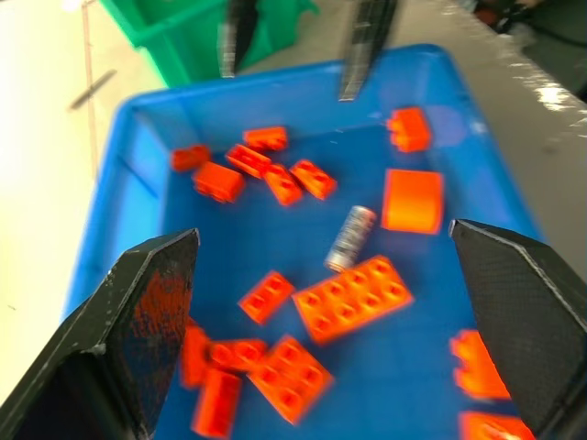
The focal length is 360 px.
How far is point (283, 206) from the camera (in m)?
0.250
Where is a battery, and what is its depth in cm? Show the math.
Location: (351, 238)
Endpoints: (334, 271), (367, 208)
Size in pixels = √((367 - 334)² + (271 - 208)²) = 71 px
Physical size ≈ 4.6 cm
Depth = focal length · physical size / size in pixels = 360 · 4.6 / 71 = 23.3 cm
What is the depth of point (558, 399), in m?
0.062
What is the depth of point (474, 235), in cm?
9.0
